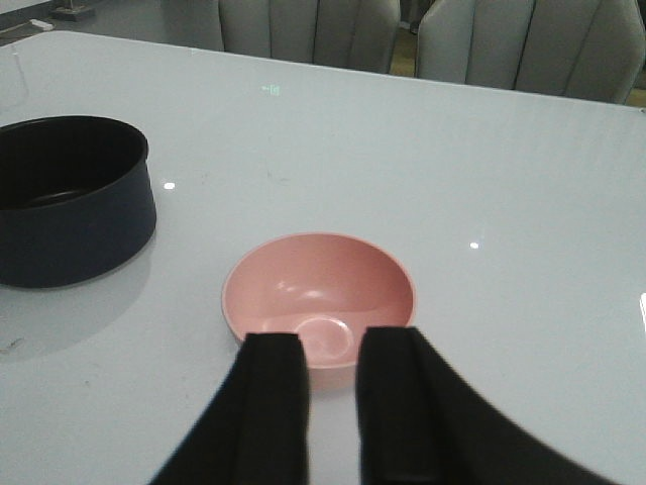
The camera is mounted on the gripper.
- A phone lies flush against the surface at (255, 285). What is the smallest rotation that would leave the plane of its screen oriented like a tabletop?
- 64°
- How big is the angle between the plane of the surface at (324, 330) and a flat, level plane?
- 12°
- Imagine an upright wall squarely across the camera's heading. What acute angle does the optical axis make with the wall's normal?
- 38°
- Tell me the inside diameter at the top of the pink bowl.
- 12 cm
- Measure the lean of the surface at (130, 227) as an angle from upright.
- 5°
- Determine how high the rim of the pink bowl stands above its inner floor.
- 5 cm
